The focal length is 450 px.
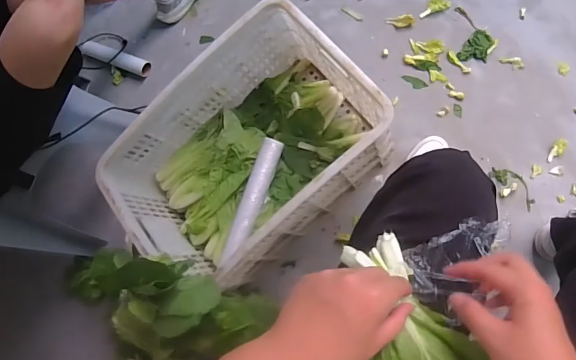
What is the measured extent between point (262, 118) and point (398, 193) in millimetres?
634

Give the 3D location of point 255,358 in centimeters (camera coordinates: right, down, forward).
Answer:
(-2.9, 13.9, 33.0)

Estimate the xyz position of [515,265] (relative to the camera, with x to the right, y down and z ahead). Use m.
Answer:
(0.202, 0.076, 0.353)

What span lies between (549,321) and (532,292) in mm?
29

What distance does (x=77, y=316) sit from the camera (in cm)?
112.4

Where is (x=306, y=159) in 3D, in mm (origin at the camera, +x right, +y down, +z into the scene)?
(40, -45, 991)

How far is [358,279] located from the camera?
0.339m

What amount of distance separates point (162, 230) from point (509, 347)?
30.45 inches

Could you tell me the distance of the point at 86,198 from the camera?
1.283 meters

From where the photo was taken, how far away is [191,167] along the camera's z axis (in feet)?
3.417

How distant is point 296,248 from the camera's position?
1044mm

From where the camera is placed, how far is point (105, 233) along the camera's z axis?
1.222 meters

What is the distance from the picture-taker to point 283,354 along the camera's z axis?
325 millimetres

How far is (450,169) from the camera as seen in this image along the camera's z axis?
0.455 meters

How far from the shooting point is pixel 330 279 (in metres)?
0.348

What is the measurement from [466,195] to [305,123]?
0.599m

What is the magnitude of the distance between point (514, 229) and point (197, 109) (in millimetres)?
767
